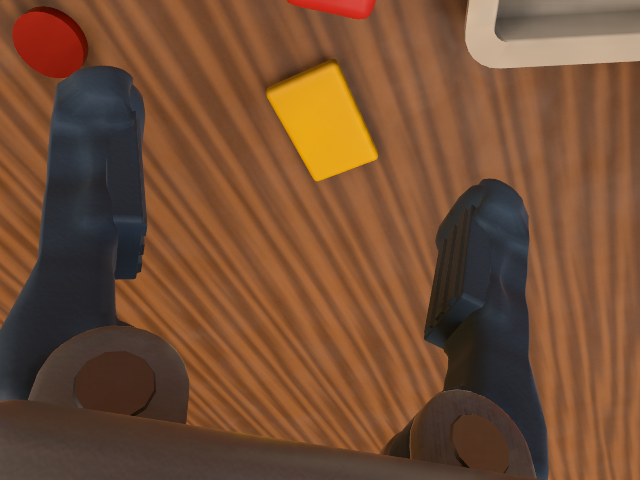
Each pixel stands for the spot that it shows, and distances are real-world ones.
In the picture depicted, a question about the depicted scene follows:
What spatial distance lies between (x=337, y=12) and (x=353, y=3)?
10mm

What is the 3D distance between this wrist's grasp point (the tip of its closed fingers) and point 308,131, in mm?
266

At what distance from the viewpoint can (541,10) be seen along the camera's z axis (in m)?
0.329

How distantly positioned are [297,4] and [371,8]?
41 millimetres

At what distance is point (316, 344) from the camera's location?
0.572 m

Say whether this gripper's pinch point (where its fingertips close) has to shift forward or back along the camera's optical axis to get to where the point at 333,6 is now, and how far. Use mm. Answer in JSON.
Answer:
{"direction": "forward", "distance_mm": 162}

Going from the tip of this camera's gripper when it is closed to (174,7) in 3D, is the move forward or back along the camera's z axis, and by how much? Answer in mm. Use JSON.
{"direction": "forward", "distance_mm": 211}

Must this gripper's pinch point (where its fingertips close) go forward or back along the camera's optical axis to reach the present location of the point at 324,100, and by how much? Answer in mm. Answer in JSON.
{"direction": "forward", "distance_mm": 242}

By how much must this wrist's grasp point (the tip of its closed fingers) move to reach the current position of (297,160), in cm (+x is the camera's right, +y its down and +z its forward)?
(-1.5, -4.5, 28.9)

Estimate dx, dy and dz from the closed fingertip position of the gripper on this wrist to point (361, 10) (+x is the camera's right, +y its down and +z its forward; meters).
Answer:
(0.026, -0.108, 0.163)

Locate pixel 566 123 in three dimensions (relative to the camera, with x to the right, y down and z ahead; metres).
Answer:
(0.185, -0.088, 0.390)

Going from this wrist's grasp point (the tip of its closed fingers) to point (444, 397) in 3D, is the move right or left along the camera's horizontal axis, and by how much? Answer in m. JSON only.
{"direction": "right", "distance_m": 0.022}

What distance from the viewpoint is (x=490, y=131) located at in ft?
1.293

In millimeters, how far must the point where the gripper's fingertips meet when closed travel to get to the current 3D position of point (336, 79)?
249

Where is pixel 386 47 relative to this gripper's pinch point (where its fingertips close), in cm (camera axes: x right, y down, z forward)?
(4.8, -11.2, 22.9)

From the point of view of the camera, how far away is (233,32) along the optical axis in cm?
34.4

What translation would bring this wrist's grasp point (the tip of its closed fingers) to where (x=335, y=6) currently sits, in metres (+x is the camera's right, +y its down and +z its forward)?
(0.012, -0.110, 0.162)

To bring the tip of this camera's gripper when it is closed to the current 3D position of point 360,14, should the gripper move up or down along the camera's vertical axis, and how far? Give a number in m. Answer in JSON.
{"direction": "up", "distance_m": 0.107}

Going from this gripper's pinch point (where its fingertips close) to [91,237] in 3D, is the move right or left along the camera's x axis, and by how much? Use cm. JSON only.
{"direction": "left", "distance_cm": 3.2}
